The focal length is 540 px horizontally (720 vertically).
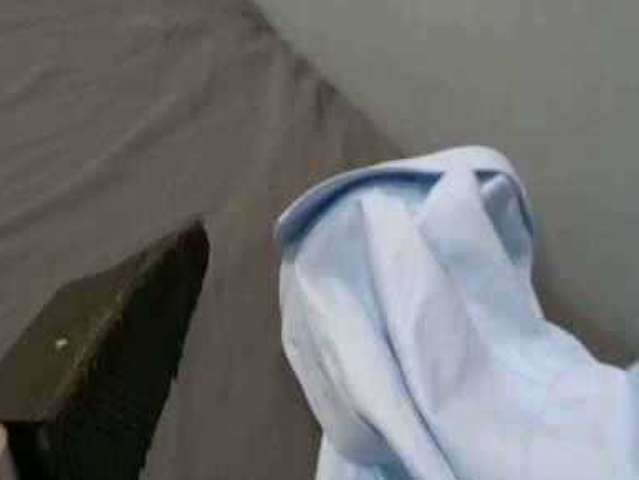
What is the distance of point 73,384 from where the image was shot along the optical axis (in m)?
0.080

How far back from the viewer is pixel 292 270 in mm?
374

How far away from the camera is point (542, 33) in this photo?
0.435 meters

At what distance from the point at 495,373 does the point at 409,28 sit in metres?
0.321

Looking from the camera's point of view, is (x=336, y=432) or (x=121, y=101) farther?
(x=121, y=101)

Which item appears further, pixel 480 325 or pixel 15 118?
pixel 15 118

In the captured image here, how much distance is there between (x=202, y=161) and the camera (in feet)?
1.647

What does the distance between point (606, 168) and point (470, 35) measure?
0.507 feet

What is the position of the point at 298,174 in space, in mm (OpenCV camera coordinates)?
(-18, -45, 505)

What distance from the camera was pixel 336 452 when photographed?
0.324 metres

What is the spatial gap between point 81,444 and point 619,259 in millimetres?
456

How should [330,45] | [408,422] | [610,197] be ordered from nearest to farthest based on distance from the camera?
[408,422]
[610,197]
[330,45]

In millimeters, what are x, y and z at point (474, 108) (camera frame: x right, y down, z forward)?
(151, -96, 511)

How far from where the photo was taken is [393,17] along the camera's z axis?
1.841ft

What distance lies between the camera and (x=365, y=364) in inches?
12.79

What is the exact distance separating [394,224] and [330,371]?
0.083 m

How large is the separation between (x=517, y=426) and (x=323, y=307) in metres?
0.133

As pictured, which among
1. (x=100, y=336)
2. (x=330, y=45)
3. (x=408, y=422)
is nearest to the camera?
(x=100, y=336)

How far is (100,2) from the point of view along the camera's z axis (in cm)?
57.5

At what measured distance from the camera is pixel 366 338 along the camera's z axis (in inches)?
13.20

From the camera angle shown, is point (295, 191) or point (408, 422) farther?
point (295, 191)

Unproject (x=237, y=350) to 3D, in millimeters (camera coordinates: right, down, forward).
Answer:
(-55, 56, 376)

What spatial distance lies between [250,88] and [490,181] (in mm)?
309
